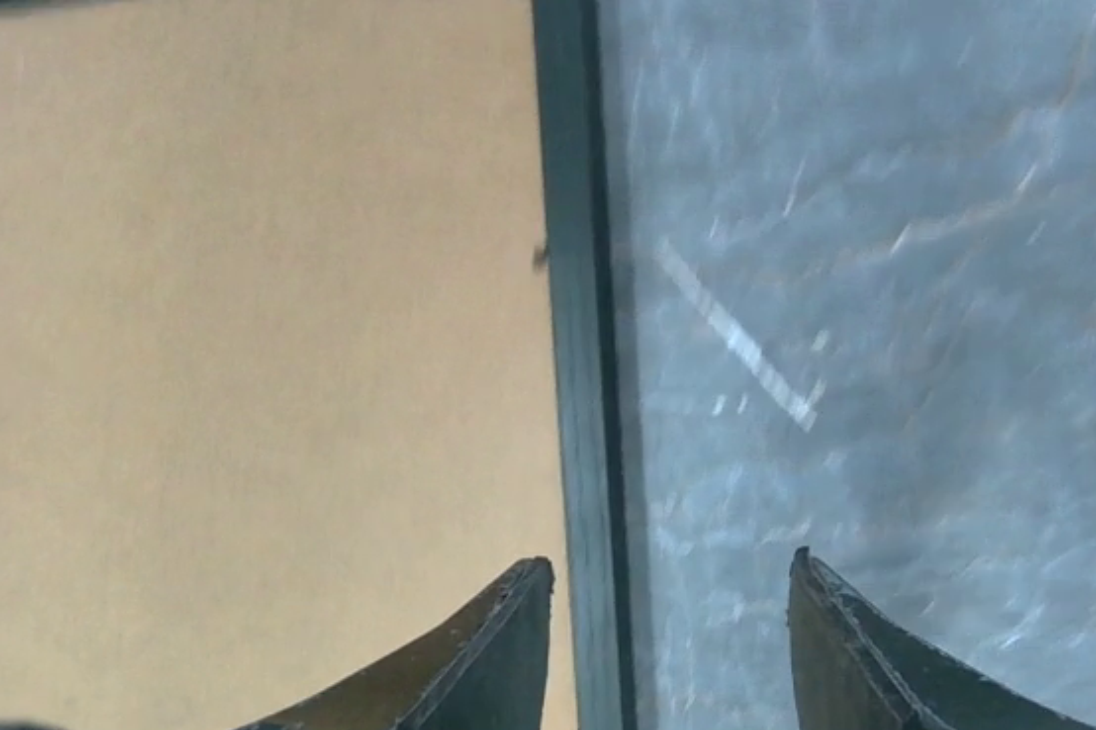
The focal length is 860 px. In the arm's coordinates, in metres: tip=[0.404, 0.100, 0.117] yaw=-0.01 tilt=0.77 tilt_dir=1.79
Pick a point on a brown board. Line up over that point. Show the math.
Brown board: at (200, 400)
Going straight down, the gripper lands at: (753, 482)
Error right in the picture ~ -0.184 m
Error up in the picture ~ 0.024 m
Picture right, in the arm's axes = (cos(yaw), sin(yaw)) = (cos(-0.01), sin(-0.01)) = (1.000, -0.010)
Picture up, in the arm's axes = (-sin(yaw), cos(yaw)) = (0.010, 1.000)
Move = error right * picture right + error up * picture up = -0.184 * (1.000, -0.010) + 0.024 * (0.010, 1.000) = (-0.184, 0.026) m
New position = tip + move = (0.404, 0.100) + (-0.184, 0.026) = (0.220, 0.126) m
Distance to move = sqrt((-0.184)**2 + 0.026**2) = 0.186 m
Lined up before the move (within 0.02 m)? 0.186 >= 0.02, so no
